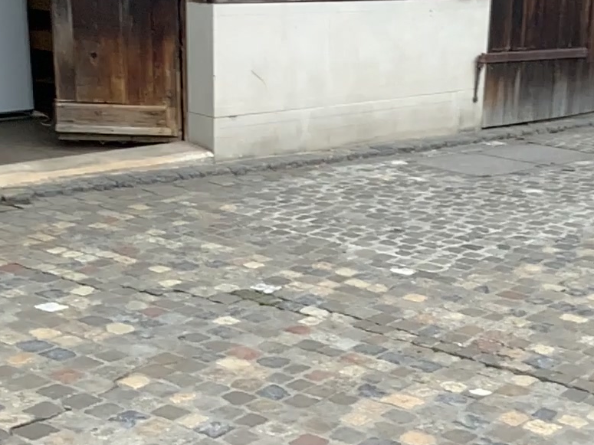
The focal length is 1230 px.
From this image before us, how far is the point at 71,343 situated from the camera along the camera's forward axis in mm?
3923

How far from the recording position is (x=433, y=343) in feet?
13.2

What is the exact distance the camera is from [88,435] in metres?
3.25

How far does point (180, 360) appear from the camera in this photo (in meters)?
3.80

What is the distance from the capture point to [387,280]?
473cm
